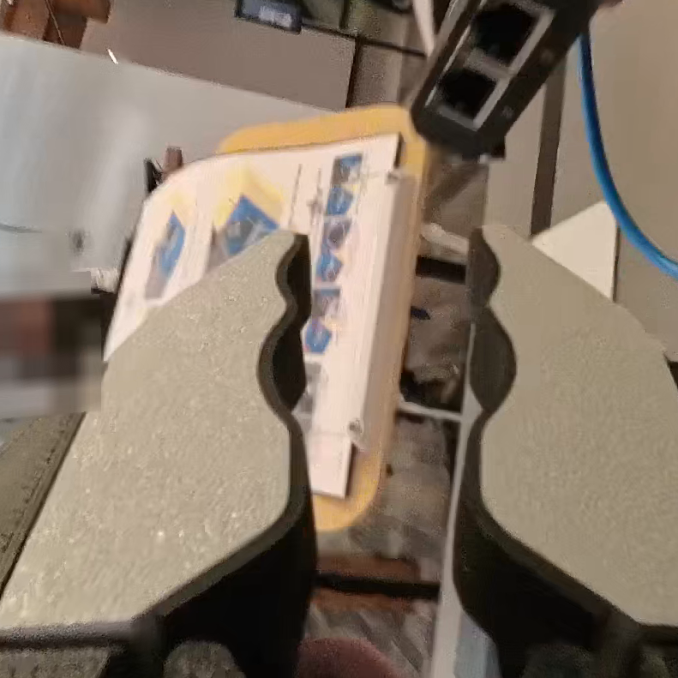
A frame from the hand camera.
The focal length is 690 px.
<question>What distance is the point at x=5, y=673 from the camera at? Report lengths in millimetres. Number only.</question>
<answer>63</answer>
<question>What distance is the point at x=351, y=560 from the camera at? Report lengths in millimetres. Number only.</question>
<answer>2970</answer>
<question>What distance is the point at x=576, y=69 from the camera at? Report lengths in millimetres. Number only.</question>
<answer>626</answer>
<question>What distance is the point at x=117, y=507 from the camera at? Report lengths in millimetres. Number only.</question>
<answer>76</answer>
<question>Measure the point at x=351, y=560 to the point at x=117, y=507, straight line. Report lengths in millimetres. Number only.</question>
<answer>3028</answer>
